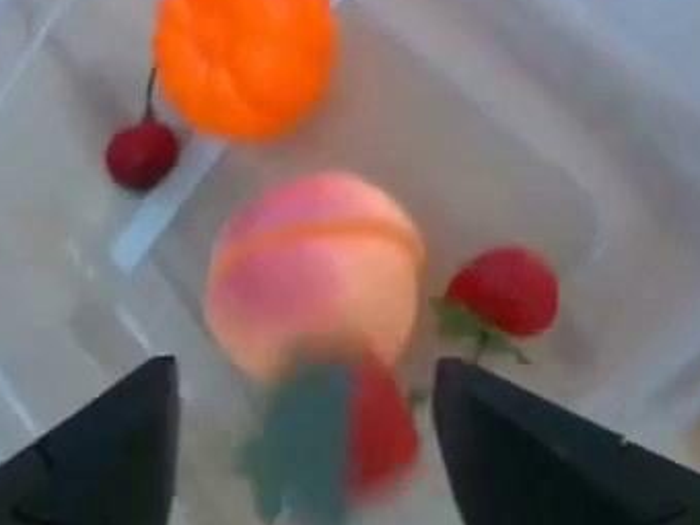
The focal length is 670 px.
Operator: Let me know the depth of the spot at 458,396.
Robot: 99 mm
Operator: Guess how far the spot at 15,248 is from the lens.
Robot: 236 mm
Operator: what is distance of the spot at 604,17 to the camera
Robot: 180 mm
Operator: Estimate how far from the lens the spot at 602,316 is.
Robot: 178 mm
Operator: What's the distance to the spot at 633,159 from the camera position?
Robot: 177 mm
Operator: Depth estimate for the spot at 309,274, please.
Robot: 152 mm
